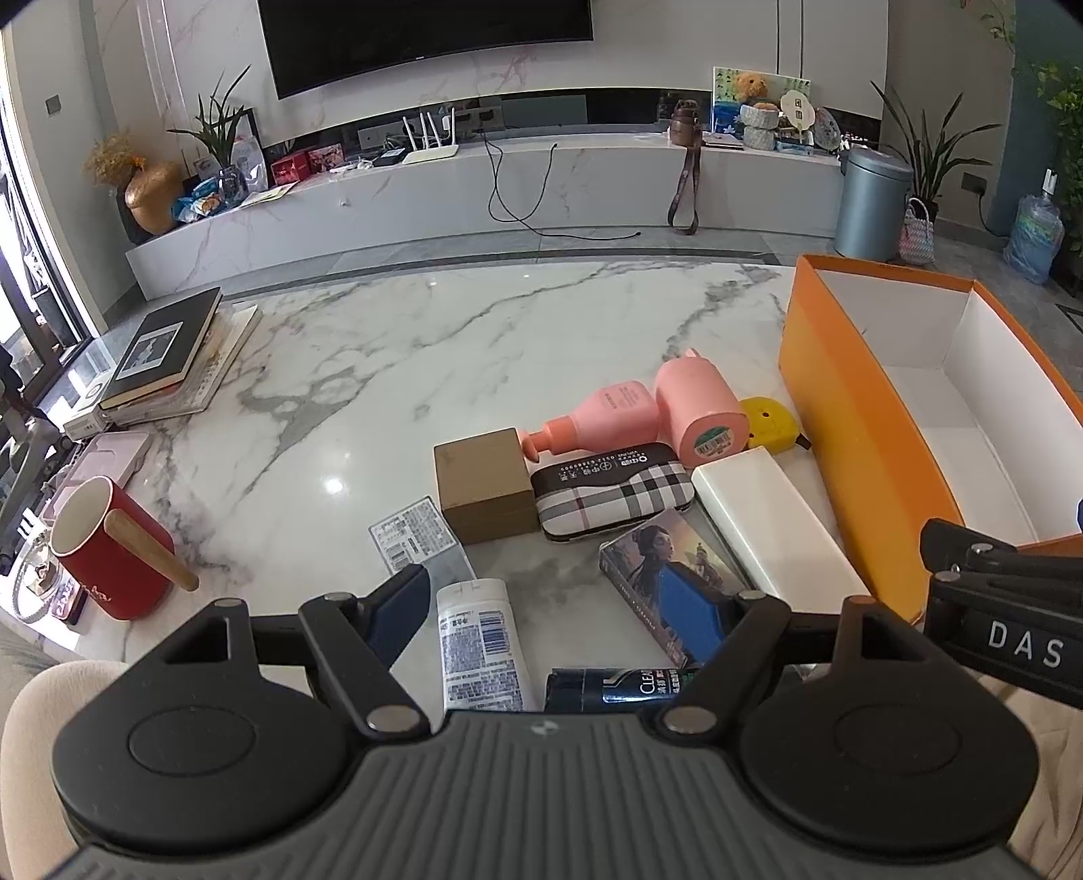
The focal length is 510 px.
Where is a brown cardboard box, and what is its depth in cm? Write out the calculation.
Location: (482, 480)
Endpoints: (472, 437), (495, 538)
Apparent size = √((495 - 472)² + (538 - 437)²) = 104 px
Real size ≈ 7.0 cm
Distance = focal length × real size / apparent size = 510 × 7.0 / 104 = 34.3 cm
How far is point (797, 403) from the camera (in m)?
0.40
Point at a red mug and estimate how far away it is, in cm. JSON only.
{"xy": [118, 563], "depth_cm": 26.7}
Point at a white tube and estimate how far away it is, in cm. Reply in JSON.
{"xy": [482, 664], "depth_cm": 25.4}
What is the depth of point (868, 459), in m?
0.27
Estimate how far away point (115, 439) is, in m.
0.45
